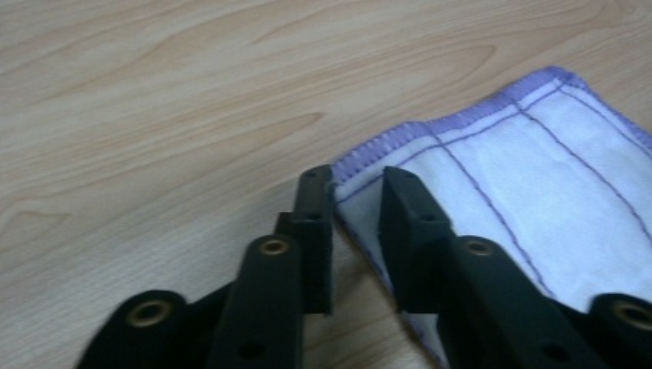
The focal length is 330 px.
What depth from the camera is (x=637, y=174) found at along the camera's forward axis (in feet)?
0.402

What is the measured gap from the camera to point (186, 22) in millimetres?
148

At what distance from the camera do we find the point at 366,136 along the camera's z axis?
0.130 meters

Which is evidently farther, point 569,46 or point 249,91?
point 569,46

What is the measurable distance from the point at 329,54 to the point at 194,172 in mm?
79

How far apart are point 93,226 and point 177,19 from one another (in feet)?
0.322

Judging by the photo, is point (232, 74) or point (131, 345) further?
point (232, 74)

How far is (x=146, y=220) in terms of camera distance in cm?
10.5

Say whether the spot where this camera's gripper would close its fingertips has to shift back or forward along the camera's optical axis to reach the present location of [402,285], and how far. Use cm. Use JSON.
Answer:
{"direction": "back", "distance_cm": 3.7}

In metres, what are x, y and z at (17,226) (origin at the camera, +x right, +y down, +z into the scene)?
(-0.093, 0.013, 0.100)

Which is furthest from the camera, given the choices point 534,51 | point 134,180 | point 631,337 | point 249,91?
point 534,51

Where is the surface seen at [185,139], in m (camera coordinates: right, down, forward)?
(-0.051, -0.017, 0.120)

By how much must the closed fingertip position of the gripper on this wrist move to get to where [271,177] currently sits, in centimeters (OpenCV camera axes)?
(-2.9, -1.0, 0.4)

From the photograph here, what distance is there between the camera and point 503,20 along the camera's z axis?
0.572 ft

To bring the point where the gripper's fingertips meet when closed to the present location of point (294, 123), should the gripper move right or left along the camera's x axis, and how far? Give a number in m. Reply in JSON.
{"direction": "left", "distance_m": 0.022}

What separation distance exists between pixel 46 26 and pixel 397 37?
0.151 m

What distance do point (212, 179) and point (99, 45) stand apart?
0.265ft

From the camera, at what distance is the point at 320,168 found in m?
0.097

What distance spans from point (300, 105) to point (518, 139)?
0.274 ft

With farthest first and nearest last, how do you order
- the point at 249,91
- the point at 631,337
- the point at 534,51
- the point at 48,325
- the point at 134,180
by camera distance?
1. the point at 534,51
2. the point at 249,91
3. the point at 134,180
4. the point at 48,325
5. the point at 631,337

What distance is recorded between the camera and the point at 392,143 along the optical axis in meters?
0.100

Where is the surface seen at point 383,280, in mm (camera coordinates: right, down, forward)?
(18, 30, 103)

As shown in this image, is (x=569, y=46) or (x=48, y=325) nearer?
(x=48, y=325)

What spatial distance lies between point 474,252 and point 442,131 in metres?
0.053

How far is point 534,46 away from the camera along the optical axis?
0.168m

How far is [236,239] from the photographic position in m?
0.106

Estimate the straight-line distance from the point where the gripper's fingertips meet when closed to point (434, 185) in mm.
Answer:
28
